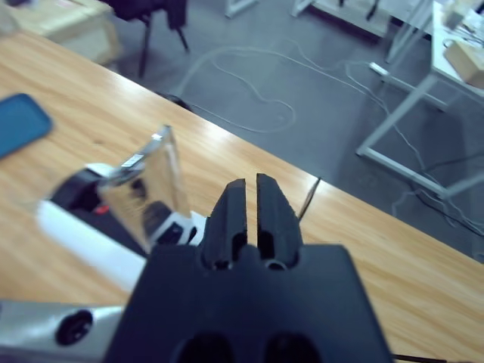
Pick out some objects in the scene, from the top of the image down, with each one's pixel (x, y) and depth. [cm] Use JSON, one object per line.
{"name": "cardboard box", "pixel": [467, 60], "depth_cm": 105.0}
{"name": "white desk", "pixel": [442, 70], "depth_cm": 108.6}
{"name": "blue smartphone", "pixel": [23, 122], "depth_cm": 50.2}

